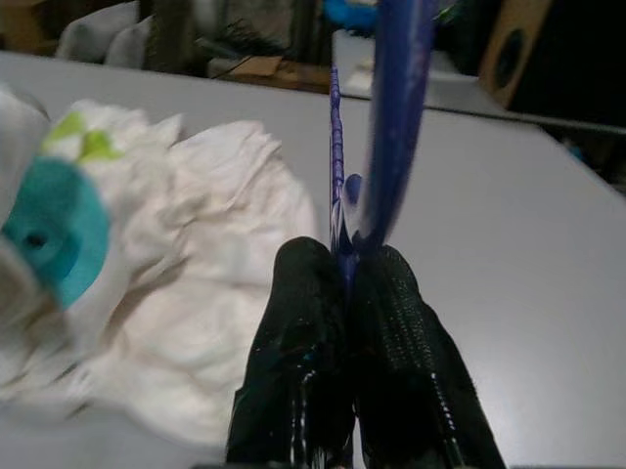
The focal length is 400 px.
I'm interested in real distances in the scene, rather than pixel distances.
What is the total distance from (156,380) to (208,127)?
393 millimetres

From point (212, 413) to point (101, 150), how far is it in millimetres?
241

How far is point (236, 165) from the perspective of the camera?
1.357ft

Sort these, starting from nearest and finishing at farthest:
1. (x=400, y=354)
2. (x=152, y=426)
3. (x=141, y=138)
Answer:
1. (x=400, y=354)
2. (x=152, y=426)
3. (x=141, y=138)

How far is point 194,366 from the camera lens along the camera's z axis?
0.792ft

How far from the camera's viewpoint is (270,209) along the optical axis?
0.38 meters

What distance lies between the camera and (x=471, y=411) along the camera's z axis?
0.186 ft

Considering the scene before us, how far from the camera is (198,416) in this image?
0.22 metres

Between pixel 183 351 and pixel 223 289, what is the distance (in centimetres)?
5.0

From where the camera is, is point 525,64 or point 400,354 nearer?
point 400,354

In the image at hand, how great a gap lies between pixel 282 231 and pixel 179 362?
0.15 metres

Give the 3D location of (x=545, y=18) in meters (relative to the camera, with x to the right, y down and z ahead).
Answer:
(0.405, -0.377, 0.684)

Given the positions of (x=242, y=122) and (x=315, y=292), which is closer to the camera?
(x=315, y=292)

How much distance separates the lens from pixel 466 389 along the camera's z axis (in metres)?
0.06

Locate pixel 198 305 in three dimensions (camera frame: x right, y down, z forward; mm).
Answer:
(-78, 49, 266)

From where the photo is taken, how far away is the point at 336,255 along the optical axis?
0.09 meters

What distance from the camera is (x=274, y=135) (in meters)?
0.54

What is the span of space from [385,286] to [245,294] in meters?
0.21

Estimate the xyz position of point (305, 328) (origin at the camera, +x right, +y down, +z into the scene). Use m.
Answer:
(-0.001, 0.015, 0.062)

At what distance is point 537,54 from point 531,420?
70.2 cm

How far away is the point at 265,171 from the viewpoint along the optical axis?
0.42 metres

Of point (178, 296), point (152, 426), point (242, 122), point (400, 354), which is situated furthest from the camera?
point (242, 122)

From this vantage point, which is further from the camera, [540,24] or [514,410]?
[540,24]
